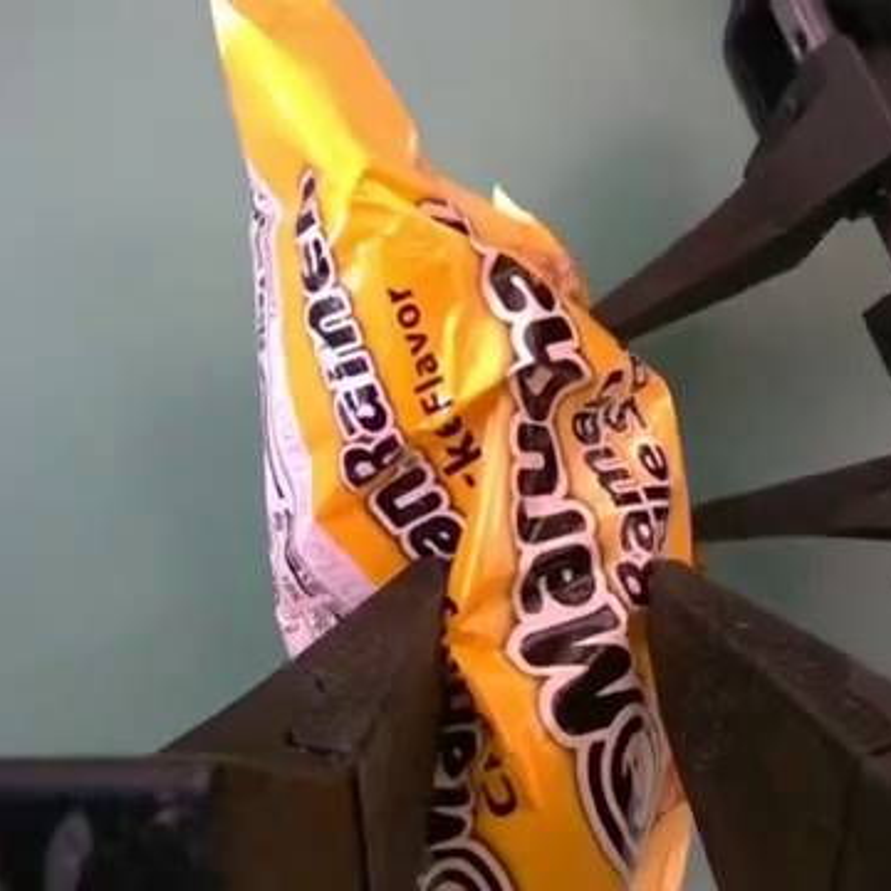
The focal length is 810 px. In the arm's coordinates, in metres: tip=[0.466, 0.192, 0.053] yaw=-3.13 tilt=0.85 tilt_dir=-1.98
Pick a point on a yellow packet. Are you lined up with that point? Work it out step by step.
Yellow packet: pixel (471, 471)
Where the gripper would land if lowered straight down: (551, 593)
Gap right in the picture ≈ -0.015 m
Gap up in the picture ≈ 0.014 m
Picture right, in the arm's axes = (cos(yaw), sin(yaw)) = (cos(-3.13), sin(-3.13)) = (-1.000, -0.012)
Picture up, in the arm's axes = (-sin(yaw), cos(yaw)) = (0.012, -1.000)
Move = gap right * picture right + gap up * picture up = -0.015 * (-1.000, -0.012) + 0.014 * (0.012, -1.000) = (0.015, -0.014) m
Goal = tip + move = (0.466, 0.192) + (0.015, -0.014) = (0.481, 0.178) m
Length of the move = sqrt(0.015^2 + (-0.014)^2) = 0.021 m
Lined up (within 0.02 m)? 0.021 >= 0.02, so no
